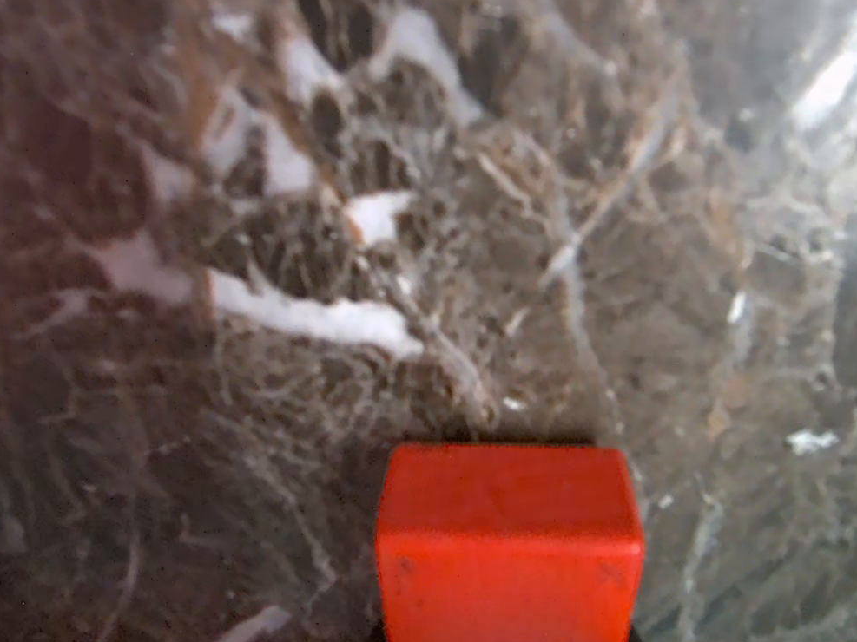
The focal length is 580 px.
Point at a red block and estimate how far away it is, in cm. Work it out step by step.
Position in the image: (510, 546)
Edges: (386, 624), (629, 627)
Apparent size = √((629 − 386)² + (627 − 624)²) = 243 px
Physical size ≈ 2.8 cm
Depth = focal length × physical size ÷ apparent size = 580 × 2.8 ÷ 243 = 6.7 cm
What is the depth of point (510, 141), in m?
0.062
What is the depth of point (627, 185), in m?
0.064
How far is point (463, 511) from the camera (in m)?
0.064
